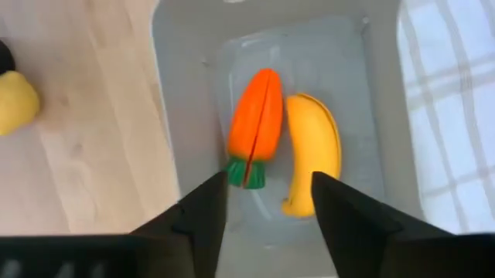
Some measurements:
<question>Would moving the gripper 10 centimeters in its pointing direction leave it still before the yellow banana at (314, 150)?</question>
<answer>No.</answer>
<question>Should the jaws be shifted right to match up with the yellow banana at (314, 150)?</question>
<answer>Yes.</answer>
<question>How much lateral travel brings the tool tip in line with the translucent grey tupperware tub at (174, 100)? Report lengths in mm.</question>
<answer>58 left</answer>
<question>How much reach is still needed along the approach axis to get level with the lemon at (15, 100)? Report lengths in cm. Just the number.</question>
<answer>13.1</answer>
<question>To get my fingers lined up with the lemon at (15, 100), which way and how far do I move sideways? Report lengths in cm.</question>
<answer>22.6 left</answer>
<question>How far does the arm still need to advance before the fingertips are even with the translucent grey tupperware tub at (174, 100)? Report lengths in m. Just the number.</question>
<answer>0.062</answer>
